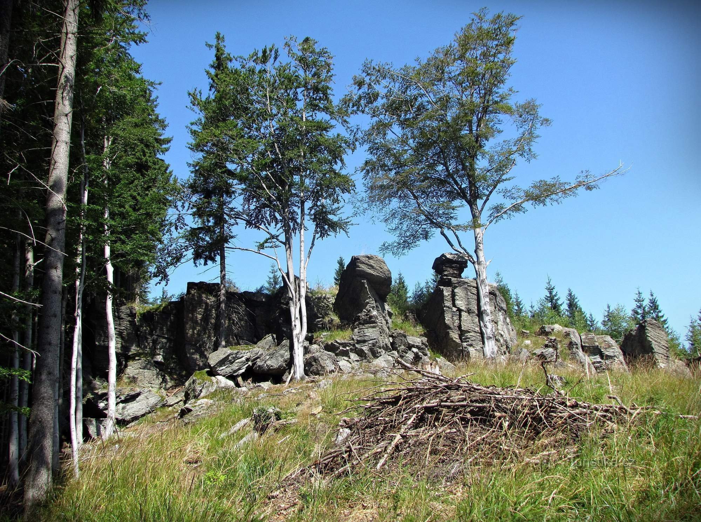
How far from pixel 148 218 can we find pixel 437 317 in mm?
15337

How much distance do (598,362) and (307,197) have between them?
15.1m

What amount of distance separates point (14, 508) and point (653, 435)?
8.55m

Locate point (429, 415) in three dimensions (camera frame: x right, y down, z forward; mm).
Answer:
(987, 1925, 5062)

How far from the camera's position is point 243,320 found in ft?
69.6

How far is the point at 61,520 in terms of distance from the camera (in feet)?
14.2

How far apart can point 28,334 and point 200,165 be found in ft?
36.9

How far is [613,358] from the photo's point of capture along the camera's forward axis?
60.2 ft

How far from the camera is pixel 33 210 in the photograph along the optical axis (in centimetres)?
802

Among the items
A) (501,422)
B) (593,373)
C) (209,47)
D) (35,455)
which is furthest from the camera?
(209,47)

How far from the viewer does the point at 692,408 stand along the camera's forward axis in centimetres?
470

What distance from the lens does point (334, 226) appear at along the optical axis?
2055cm

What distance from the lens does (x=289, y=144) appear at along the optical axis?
20.1 metres

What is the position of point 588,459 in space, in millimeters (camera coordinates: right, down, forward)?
(2308, 1929, 3936)

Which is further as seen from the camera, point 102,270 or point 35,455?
point 102,270

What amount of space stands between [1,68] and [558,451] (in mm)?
9784

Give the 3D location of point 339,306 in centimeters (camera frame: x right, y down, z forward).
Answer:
(-60, 254, 2264)

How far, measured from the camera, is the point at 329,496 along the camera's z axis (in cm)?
405

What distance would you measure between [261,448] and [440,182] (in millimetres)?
18355

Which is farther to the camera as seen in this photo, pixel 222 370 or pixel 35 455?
pixel 222 370

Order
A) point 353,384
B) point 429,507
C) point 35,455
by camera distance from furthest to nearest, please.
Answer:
point 353,384, point 35,455, point 429,507

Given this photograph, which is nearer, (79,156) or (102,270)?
(79,156)

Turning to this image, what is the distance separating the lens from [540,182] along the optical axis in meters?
20.2
